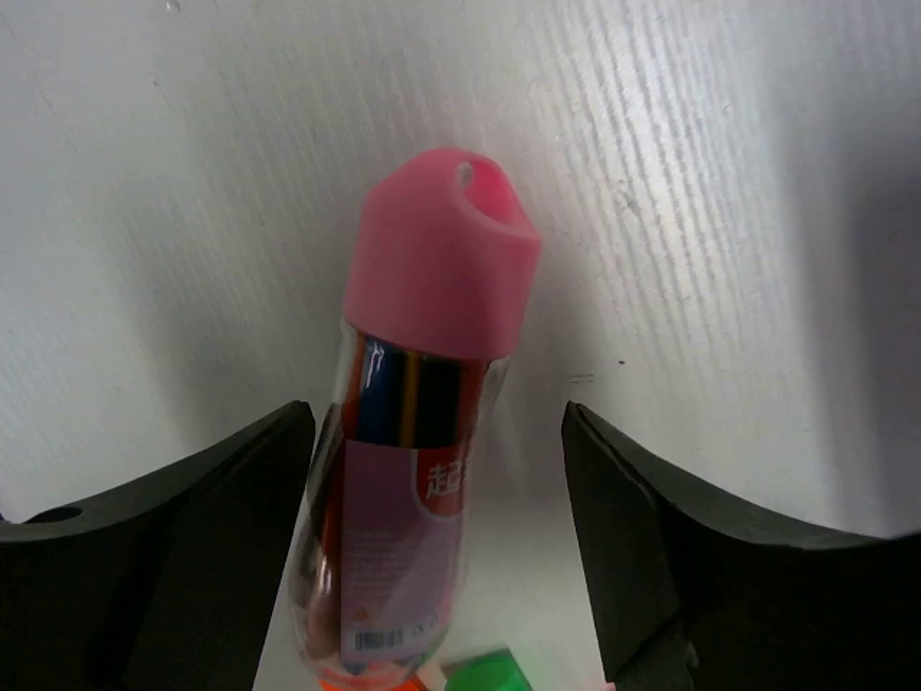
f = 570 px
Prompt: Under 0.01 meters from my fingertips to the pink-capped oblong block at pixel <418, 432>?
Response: no

